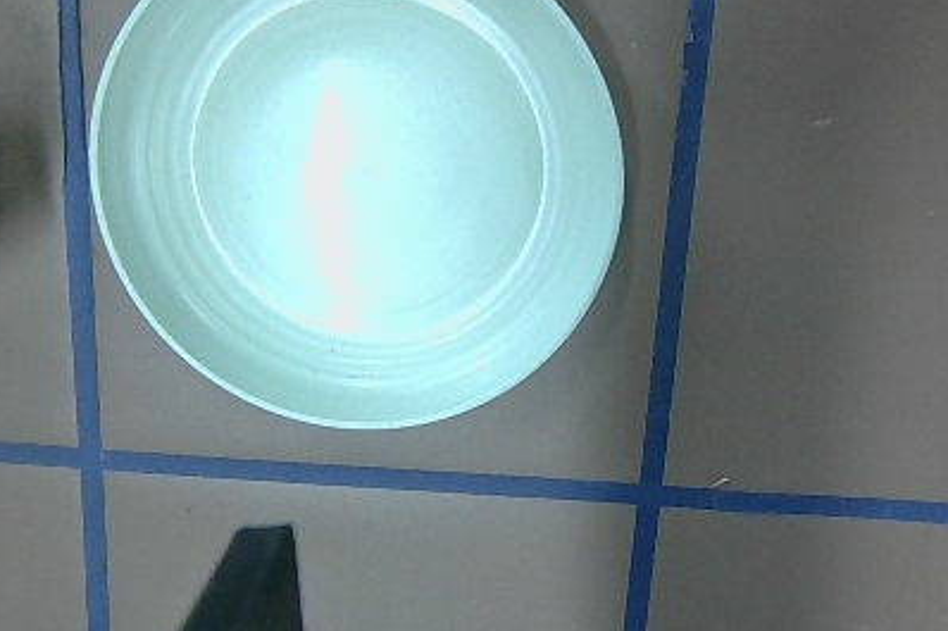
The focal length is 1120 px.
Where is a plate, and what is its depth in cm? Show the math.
Position in the image: (356, 155)
Edges: (91, 165), (620, 165)
Size in pixels = 620 − 91 = 529 px
Real size ≈ 19.6 cm
Distance from the camera = focal length × real size / size in pixels = 1120 × 19.6 / 529 = 41.5 cm
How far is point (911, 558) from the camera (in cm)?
48.1
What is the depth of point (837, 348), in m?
0.455
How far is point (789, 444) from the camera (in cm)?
46.7
